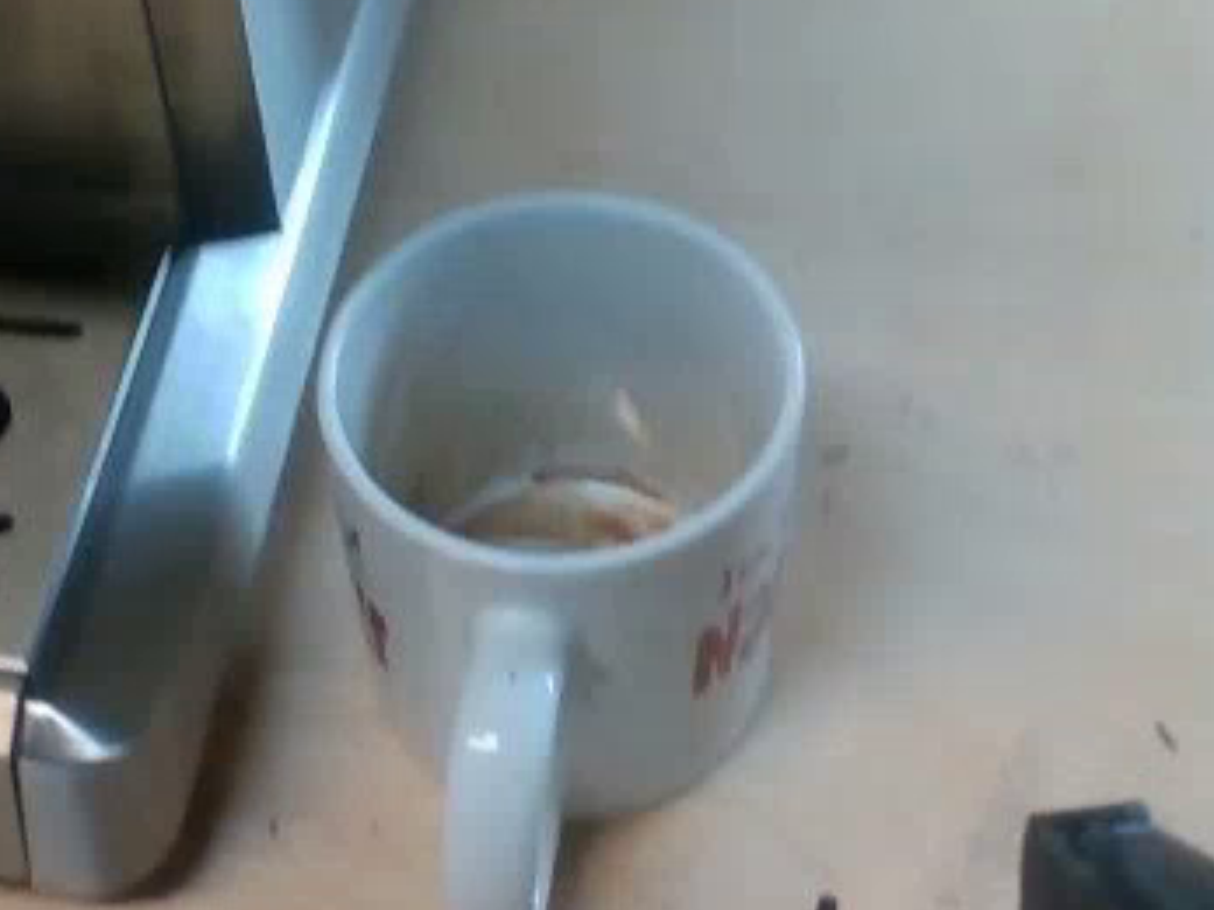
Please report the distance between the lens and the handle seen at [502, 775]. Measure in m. Maybe 0.337 m.
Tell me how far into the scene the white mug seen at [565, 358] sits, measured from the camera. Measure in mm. Roughly 406 mm.
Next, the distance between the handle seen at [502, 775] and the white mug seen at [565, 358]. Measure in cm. ~10.1 cm
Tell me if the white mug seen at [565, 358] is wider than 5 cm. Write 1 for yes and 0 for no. 1
